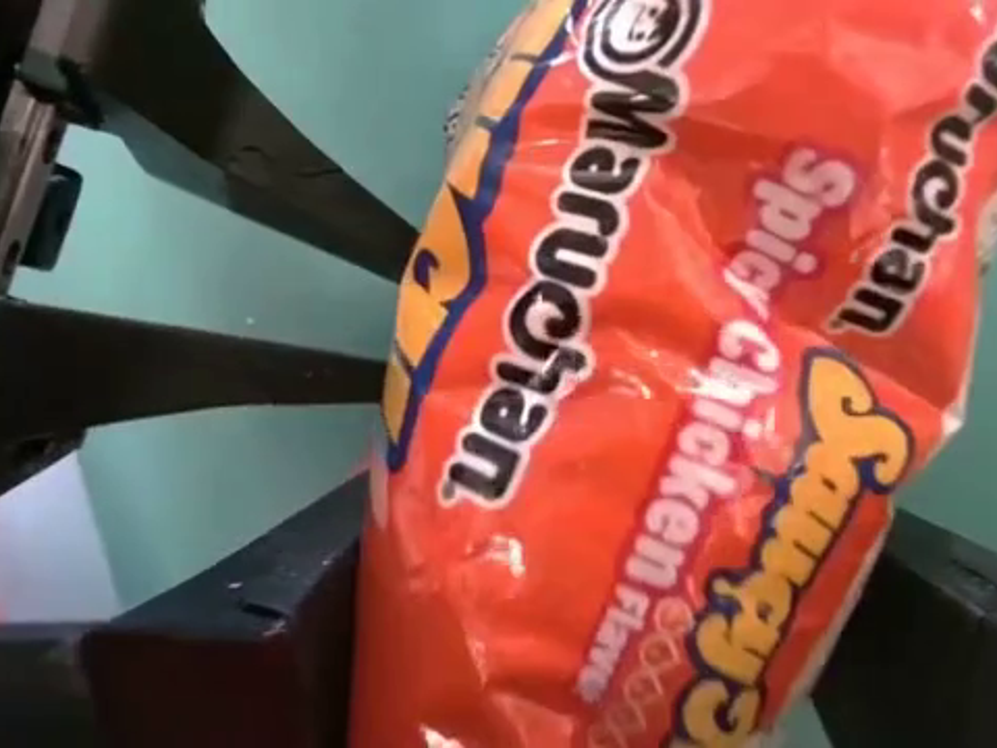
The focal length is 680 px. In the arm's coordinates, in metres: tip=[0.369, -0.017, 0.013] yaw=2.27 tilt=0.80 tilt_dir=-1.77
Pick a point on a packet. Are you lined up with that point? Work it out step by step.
Packet: at (667, 375)
Going straight down, the gripper lands at: (605, 490)
Gap right in the image ≈ 0.030 m
Gap up in the image ≈ 0.006 m
Image right, in the arm's axes = (cos(yaw), sin(yaw)) = (cos(2.27), sin(2.27)) = (-0.644, 0.765)
Image up, in the arm's axes = (-sin(yaw), cos(yaw)) = (-0.765, -0.644)
Move = gap right × image right + gap up × image up = 0.030 × (-0.644, 0.765) + 0.006 × (-0.765, -0.644) = (-0.024, 0.019) m
Target = tip + move = (0.369, -0.017) + (-0.024, 0.019) = (0.345, 0.002) m
Length of the move = √((-0.024)² + 0.019²) = 0.031 m
Lined up (within 0.02 m)? 0.031 ≥ 0.02, so no
